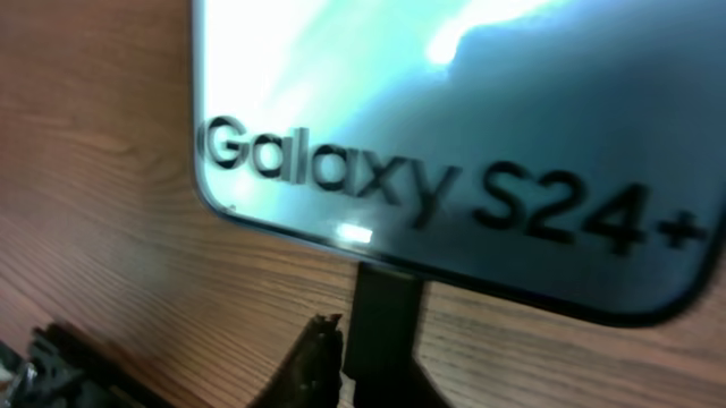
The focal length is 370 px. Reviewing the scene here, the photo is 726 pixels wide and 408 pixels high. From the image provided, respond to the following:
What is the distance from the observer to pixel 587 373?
20.2 cm

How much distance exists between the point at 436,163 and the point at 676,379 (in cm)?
22.7

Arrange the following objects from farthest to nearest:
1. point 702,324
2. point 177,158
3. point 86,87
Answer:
point 86,87, point 177,158, point 702,324

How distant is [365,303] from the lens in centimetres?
6.3

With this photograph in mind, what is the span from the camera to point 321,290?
26.4 cm

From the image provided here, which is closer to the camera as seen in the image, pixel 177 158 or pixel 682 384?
pixel 682 384

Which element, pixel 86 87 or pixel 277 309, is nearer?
pixel 277 309

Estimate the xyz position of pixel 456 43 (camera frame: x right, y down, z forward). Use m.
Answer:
(0.012, -0.020, 0.045)

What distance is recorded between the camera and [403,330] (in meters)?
0.06

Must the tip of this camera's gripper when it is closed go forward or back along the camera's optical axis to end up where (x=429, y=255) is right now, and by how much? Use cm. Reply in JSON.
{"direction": "back", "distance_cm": 4.3}

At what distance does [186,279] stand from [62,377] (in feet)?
0.53

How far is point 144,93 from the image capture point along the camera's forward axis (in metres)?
0.33

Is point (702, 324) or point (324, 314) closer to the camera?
point (702, 324)

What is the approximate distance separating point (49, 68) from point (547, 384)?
1.748 ft

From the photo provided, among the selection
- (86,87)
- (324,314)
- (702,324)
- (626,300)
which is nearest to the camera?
(626,300)

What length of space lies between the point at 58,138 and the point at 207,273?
0.24 meters

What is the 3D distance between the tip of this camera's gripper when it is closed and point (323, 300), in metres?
0.17

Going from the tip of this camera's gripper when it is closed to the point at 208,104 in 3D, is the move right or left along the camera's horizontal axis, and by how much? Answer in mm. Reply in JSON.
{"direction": "left", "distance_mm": 24}

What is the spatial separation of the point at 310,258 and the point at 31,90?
1.267 feet

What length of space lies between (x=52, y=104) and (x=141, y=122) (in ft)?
0.45

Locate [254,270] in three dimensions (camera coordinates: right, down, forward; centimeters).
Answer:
(-8.2, 5.3, 28.6)

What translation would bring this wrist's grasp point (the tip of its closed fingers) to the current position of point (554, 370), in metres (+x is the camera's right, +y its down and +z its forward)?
(0.111, 0.061, 0.114)

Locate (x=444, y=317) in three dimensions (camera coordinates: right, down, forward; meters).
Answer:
(0.053, 0.073, 0.231)

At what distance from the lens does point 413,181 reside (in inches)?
1.98

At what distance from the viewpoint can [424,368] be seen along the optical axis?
23.6 cm

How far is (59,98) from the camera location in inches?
15.00

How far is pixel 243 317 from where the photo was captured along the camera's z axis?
0.29 m
